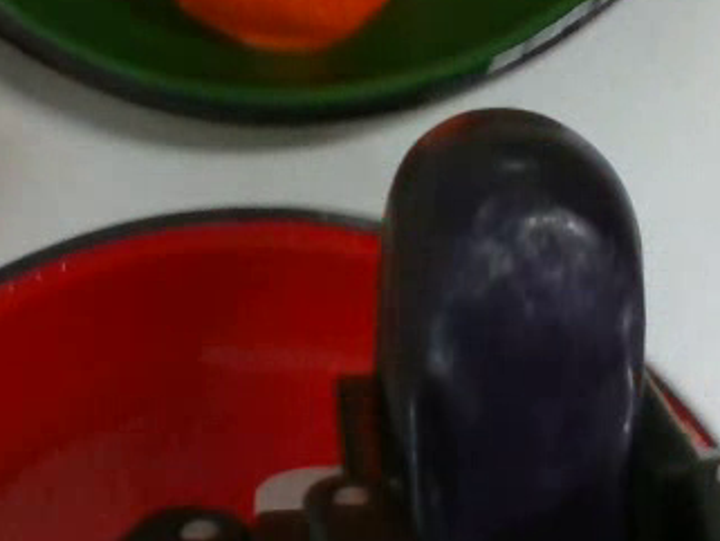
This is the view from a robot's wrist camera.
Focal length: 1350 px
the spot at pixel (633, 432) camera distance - 17.2 cm.
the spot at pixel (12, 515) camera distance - 31.1 cm.
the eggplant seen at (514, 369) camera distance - 16.6 cm.
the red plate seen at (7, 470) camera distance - 30.9 cm.
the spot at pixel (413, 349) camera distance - 16.9 cm.
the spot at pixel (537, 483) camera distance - 16.7 cm.
